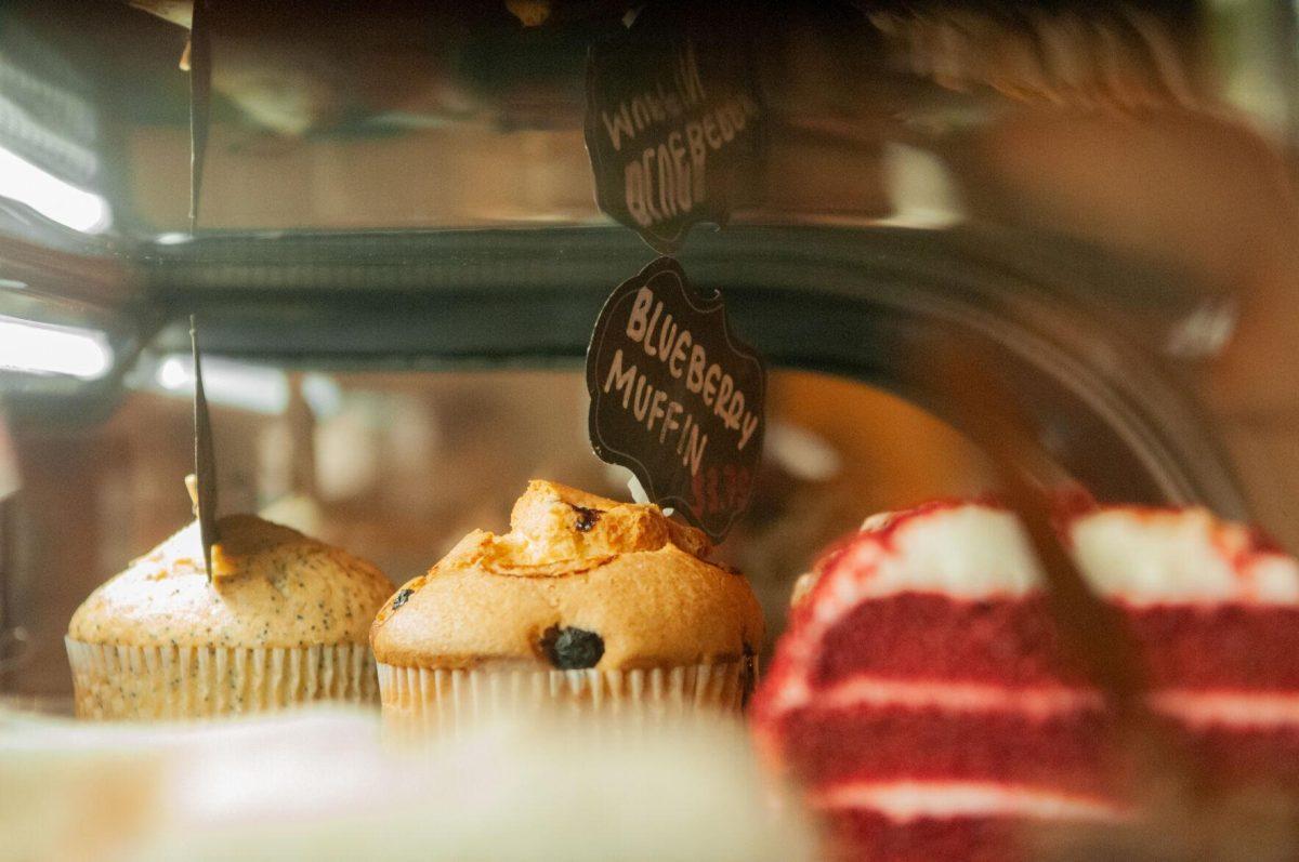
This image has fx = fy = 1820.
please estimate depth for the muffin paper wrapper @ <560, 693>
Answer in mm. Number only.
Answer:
379
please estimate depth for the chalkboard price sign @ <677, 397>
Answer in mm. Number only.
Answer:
409
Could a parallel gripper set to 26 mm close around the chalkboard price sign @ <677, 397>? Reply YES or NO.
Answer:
NO.
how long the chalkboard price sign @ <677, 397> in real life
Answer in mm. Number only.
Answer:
61
